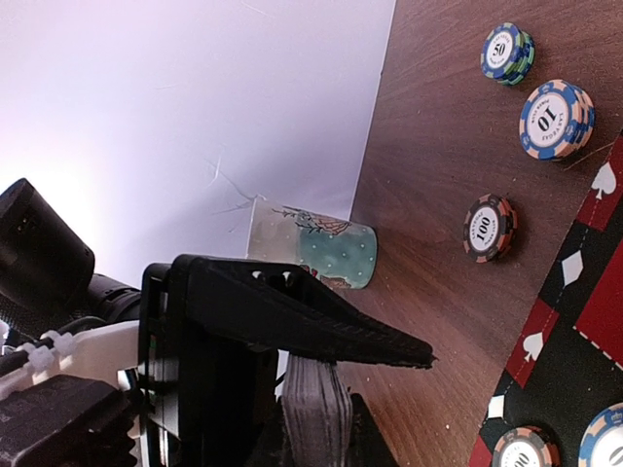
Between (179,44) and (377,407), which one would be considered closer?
(377,407)

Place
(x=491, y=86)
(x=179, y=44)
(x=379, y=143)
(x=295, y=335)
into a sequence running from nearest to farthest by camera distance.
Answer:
(x=295, y=335) < (x=491, y=86) < (x=379, y=143) < (x=179, y=44)

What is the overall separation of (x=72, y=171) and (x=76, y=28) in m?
0.254

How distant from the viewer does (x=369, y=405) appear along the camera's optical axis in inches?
11.76

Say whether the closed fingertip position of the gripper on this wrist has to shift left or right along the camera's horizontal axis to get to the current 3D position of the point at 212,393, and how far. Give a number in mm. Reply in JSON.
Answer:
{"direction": "left", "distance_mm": 41}

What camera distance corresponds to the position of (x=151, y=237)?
526 millimetres

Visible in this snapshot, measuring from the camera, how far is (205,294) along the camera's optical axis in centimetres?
9.7

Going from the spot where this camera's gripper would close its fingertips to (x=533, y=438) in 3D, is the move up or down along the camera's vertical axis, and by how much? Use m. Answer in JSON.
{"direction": "down", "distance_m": 0.039}

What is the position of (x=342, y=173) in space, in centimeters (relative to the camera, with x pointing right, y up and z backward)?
(4.1, 9.1, -52.2)

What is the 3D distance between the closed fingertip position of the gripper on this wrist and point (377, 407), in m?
0.230

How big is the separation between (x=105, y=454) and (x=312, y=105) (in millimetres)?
491

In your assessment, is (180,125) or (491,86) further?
(180,125)

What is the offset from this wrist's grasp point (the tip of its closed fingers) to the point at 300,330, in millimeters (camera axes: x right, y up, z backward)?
(-6, 25, -2)

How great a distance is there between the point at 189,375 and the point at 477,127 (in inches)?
8.85

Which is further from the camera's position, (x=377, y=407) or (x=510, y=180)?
(x=377, y=407)

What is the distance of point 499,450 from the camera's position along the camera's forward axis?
0.400ft

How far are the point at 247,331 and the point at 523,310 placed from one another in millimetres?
138

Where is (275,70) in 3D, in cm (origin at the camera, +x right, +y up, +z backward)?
(-6.1, 24.3, -45.9)

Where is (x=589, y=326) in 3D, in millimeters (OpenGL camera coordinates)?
(114, -40, -101)

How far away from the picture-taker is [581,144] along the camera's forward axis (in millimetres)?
115

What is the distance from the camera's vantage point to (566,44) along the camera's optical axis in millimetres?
123

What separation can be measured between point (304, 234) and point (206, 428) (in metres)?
0.241

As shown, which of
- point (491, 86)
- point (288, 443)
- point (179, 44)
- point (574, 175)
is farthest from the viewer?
point (179, 44)

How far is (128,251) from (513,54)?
603 mm

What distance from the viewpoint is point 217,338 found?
0.372 feet

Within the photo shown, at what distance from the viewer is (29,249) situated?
0.105m

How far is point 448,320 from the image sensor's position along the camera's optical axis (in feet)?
0.689
